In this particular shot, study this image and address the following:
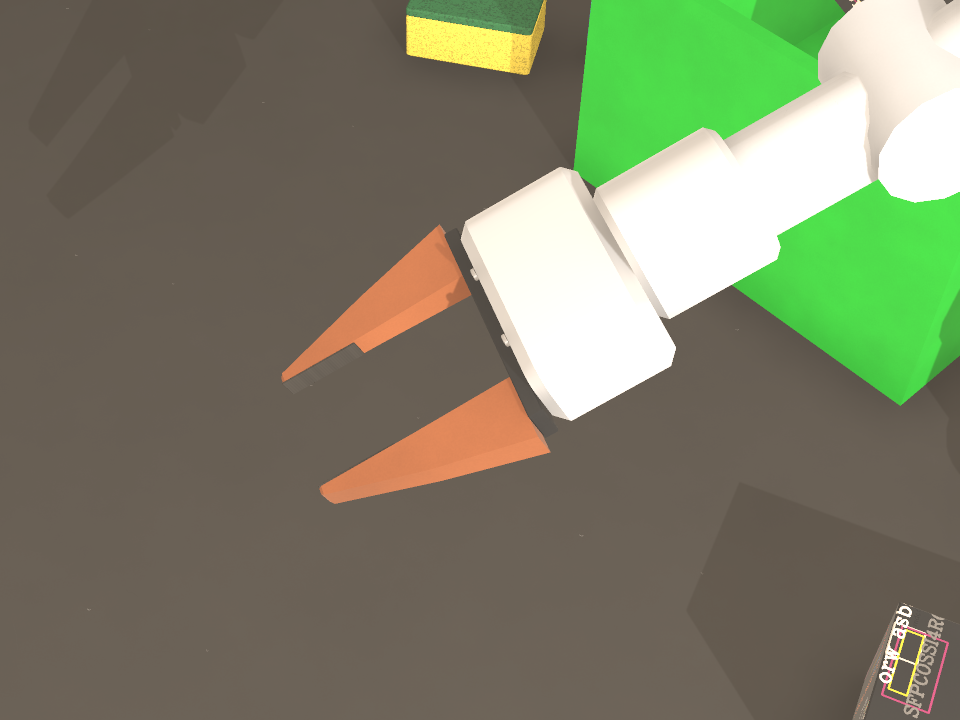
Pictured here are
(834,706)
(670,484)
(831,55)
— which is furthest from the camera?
(670,484)

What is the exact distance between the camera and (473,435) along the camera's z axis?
0.545m

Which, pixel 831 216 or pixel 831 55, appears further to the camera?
pixel 831 216

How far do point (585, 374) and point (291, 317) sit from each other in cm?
37.0

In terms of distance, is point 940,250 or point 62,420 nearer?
point 940,250

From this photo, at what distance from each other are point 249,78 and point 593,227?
0.524 meters

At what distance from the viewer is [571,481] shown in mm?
800

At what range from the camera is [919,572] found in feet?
2.522

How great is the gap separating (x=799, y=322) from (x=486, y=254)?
1.177ft

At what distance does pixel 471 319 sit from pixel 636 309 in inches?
13.89

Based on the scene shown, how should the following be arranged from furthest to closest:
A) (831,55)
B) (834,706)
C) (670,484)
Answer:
(670,484) > (834,706) > (831,55)

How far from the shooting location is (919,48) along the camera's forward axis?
20.68 inches

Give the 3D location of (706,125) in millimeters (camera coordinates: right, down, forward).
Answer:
(128, -133, 845)

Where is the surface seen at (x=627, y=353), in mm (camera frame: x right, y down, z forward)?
(53, -2, 532)

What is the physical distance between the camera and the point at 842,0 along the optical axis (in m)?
0.888

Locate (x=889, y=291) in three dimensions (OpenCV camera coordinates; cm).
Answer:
(22.0, -3.7, 80.2)

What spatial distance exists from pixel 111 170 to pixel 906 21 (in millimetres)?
567

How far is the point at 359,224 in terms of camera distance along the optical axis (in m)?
0.924

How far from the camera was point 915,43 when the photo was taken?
527 millimetres

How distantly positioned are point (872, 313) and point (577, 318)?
339mm

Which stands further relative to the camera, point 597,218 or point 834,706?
point 834,706

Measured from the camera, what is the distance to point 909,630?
0.667 m

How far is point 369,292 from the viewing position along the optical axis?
0.596 m
